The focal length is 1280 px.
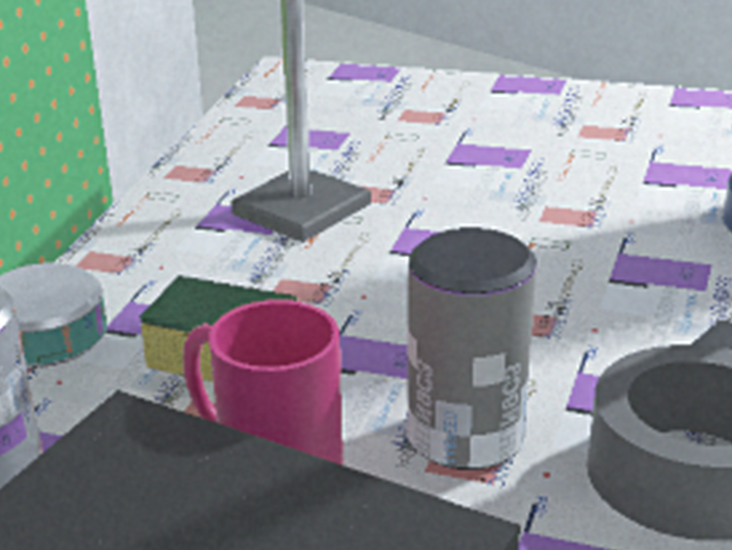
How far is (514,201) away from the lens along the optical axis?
1003 mm

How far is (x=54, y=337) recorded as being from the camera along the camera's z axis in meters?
0.803

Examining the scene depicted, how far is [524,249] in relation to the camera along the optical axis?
0.687 meters

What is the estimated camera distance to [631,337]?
2.741 feet

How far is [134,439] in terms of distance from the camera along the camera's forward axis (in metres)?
0.628

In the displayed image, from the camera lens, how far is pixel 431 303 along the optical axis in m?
0.671

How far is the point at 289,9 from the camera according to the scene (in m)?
0.911

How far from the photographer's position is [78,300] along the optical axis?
2.691 ft

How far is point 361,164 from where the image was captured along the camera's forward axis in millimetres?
1068
